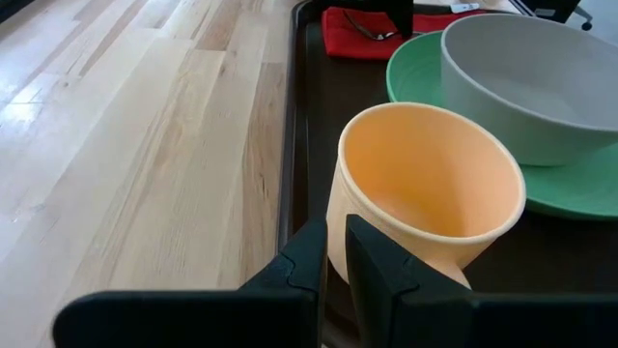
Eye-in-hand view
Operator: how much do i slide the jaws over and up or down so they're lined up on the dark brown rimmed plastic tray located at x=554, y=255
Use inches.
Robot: Right by 6.5 inches; down by 2.9 inches
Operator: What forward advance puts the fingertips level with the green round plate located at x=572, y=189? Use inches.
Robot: 5.2 inches
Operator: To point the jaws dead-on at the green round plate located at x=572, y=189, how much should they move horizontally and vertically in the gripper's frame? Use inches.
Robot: Right by 7.8 inches; down by 1.5 inches
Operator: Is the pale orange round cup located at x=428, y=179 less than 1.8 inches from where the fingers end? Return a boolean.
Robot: False
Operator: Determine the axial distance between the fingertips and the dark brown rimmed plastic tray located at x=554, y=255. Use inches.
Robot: 3.7 inches
